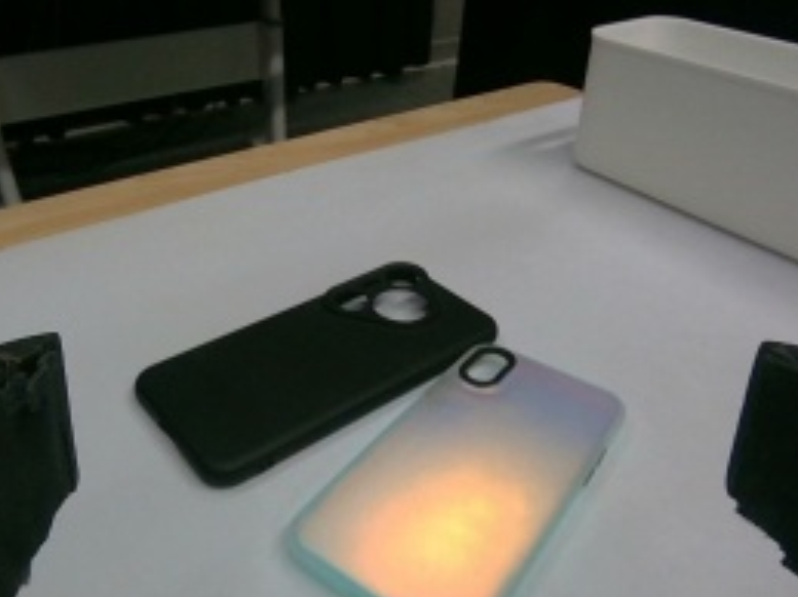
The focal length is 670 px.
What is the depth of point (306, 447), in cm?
27.1
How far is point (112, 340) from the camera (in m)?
0.322
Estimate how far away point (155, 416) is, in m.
0.277
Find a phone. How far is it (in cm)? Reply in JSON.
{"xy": [423, 530], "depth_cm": 23.7}
